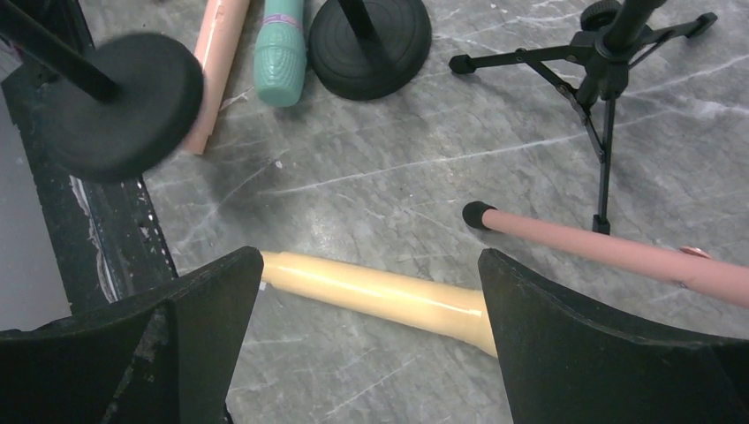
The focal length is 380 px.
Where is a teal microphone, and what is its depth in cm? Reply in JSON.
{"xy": [279, 46], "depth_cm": 31.3}
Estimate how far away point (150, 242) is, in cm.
36.3
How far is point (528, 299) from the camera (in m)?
0.10
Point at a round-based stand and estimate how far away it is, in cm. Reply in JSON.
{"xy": [370, 35], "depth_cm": 32.2}
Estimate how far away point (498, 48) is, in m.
0.31
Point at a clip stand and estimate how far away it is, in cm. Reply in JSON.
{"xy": [604, 48], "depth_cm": 20.4}
